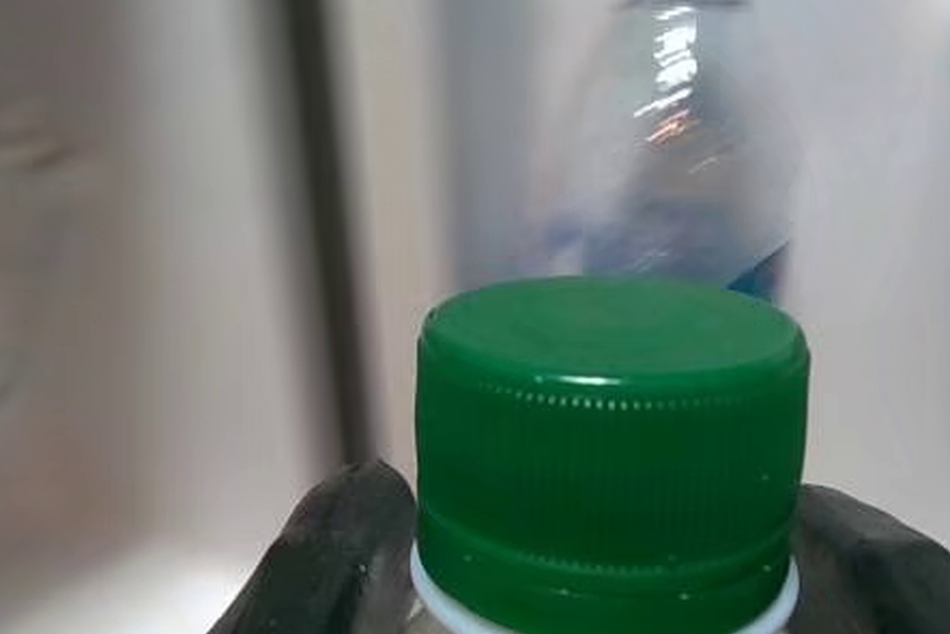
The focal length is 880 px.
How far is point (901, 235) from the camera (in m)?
0.228
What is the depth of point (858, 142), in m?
0.220
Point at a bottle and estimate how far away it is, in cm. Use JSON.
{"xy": [544, 480], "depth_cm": 6.2}
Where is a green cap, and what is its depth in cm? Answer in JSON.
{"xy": [611, 422], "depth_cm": 5.9}
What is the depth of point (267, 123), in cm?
26.5
